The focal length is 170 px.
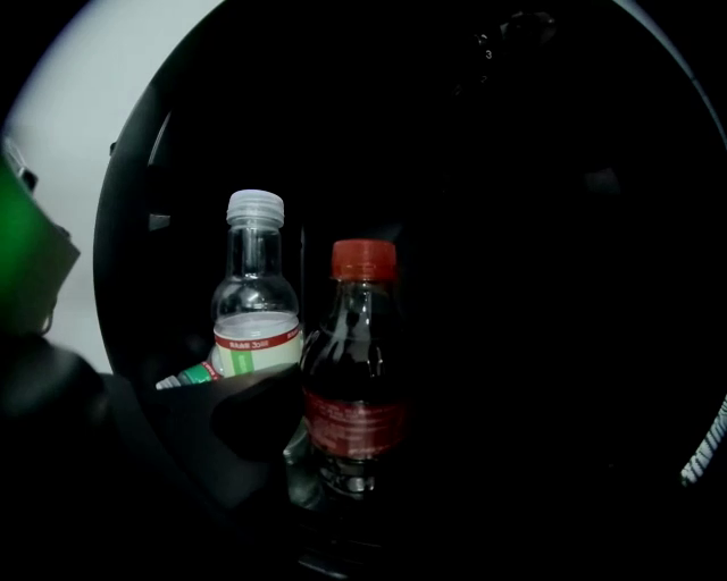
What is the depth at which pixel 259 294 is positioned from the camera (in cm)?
10.3

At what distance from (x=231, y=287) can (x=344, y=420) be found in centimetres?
10.5

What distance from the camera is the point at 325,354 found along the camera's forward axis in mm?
68

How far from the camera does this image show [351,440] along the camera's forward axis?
0.059 m

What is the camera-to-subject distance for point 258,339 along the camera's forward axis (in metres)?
0.093

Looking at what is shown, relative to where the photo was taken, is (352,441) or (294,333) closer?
(352,441)

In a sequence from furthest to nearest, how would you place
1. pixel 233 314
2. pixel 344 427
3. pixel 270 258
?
pixel 270 258, pixel 233 314, pixel 344 427

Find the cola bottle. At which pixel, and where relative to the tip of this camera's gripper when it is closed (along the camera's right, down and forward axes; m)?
[352, 373], offset (0.003, -0.019, -0.044)

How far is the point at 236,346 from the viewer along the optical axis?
0.087 meters

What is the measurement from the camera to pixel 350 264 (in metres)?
0.069

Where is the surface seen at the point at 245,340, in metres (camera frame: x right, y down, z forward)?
(-0.071, 0.034, 0.089)

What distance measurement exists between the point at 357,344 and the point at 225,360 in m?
0.115

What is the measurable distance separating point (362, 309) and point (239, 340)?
0.081 meters

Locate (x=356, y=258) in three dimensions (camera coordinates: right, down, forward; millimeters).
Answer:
(-3, -11, 69)

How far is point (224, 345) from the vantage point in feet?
0.289

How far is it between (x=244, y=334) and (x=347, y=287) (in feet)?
0.241

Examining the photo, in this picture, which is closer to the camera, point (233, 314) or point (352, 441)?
point (352, 441)

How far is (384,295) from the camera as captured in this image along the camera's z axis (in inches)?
2.86
